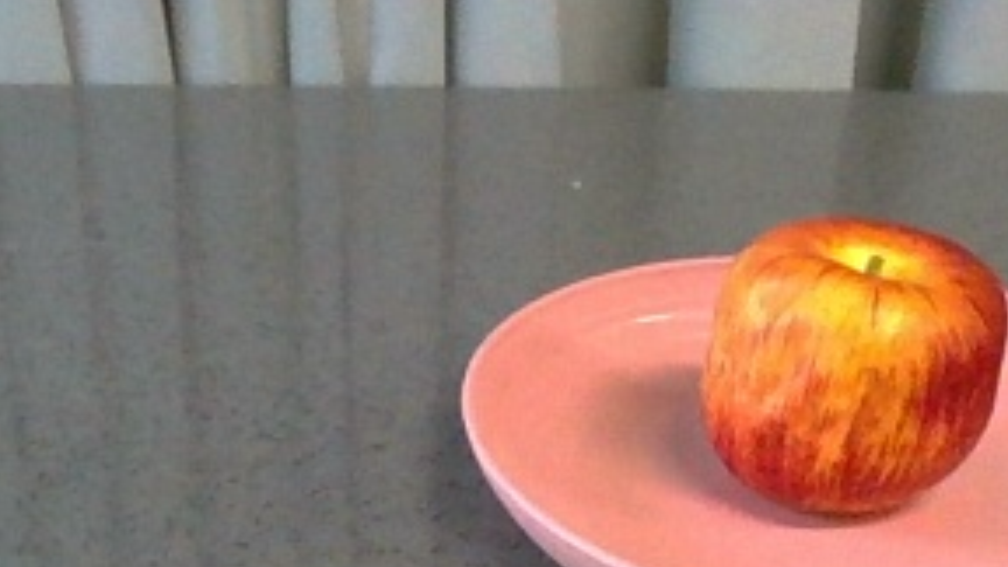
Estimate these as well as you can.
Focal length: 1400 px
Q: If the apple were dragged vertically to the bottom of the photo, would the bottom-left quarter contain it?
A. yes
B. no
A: B
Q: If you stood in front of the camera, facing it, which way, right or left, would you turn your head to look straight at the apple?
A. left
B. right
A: A
